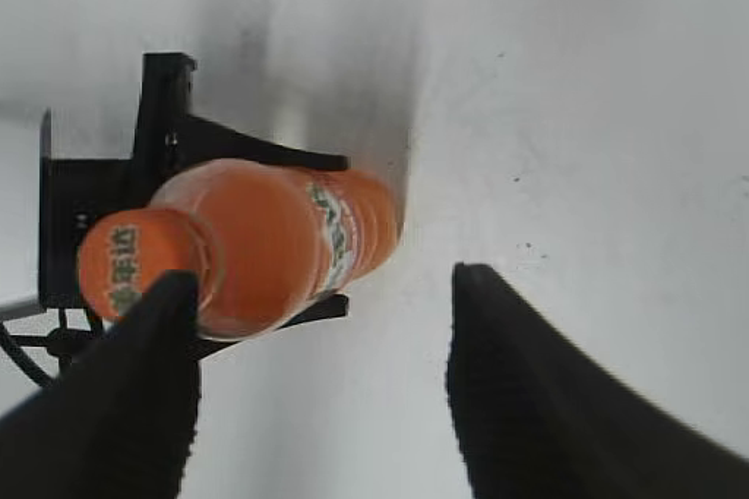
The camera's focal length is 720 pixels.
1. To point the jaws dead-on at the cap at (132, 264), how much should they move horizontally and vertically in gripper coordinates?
Left 47 millimeters, then down 21 millimeters.
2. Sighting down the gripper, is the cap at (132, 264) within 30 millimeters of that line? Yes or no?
No.
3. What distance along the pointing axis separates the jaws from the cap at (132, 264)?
54 millimeters.
